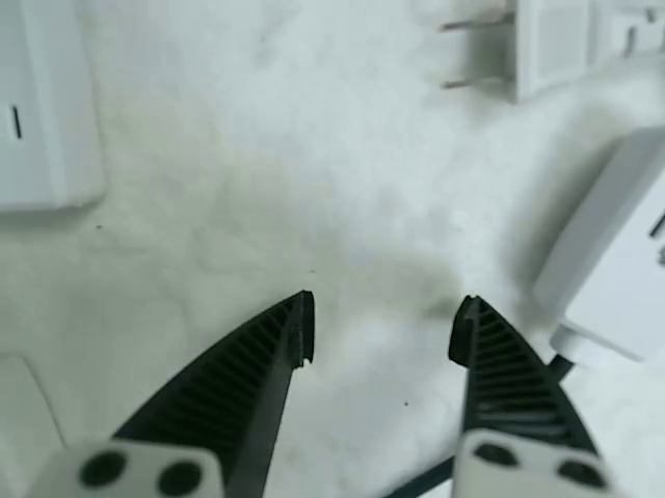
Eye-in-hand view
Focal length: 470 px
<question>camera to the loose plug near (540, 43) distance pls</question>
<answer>12.6 centimeters</answer>
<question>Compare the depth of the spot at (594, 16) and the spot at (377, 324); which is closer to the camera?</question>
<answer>the spot at (594, 16)</answer>
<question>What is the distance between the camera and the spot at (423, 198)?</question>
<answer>14.7 centimeters</answer>
